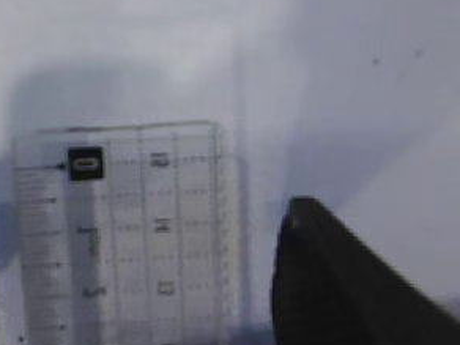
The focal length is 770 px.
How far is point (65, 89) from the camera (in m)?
0.125
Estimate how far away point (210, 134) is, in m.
0.124
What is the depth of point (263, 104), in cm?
12.7
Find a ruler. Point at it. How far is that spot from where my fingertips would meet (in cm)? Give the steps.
Where the fingertips would meet: pixel (128, 221), depth ≈ 12.1 cm
Ruler: pixel (120, 204), depth ≈ 11.9 cm
Ahead = object depth - fingertip depth = 11.9 - 12.1 = -0.2 cm
Right of the fingertips ≈ -0.1 cm
Down from the fingertips ≈ -0.3 cm
Total distance = √(ahead² + right² + down²) = √((-0.2)² + (-0.1)² + (-0.3)²) = 0.4 cm
